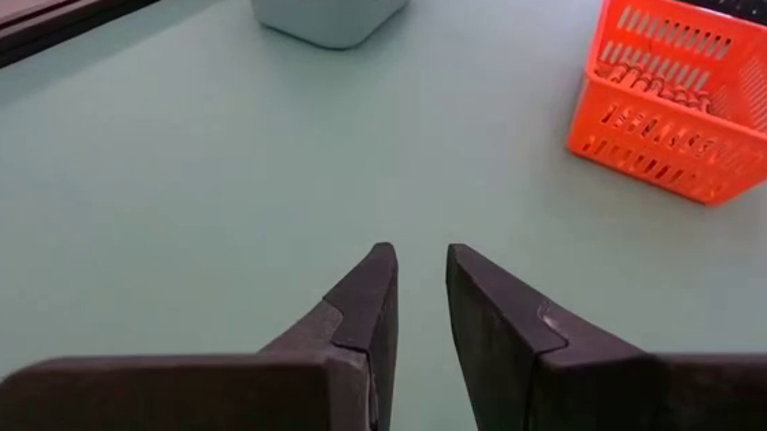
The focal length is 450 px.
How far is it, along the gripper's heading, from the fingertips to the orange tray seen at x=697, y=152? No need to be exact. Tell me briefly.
Still 13 cm.
